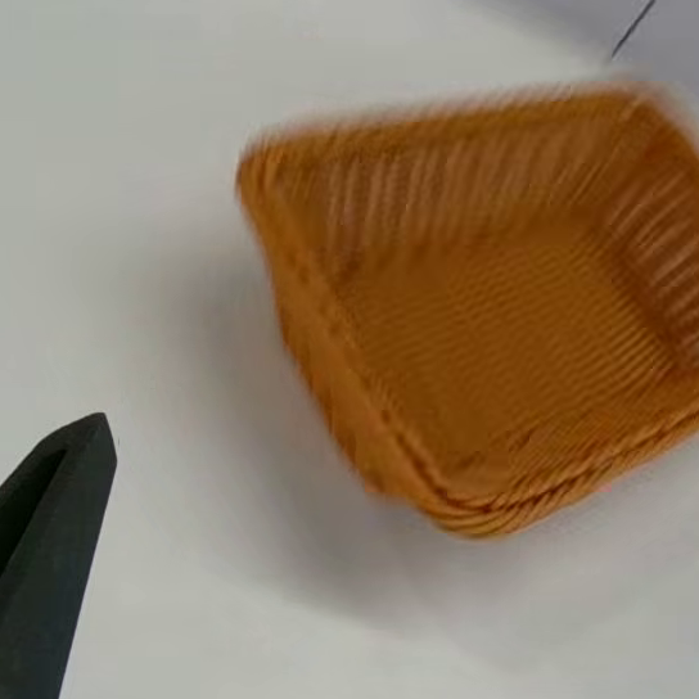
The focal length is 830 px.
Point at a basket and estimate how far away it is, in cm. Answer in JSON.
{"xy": [545, 309], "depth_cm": 49.2}
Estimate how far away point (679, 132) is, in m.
0.47
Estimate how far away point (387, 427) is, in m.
0.32
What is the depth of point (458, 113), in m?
0.40
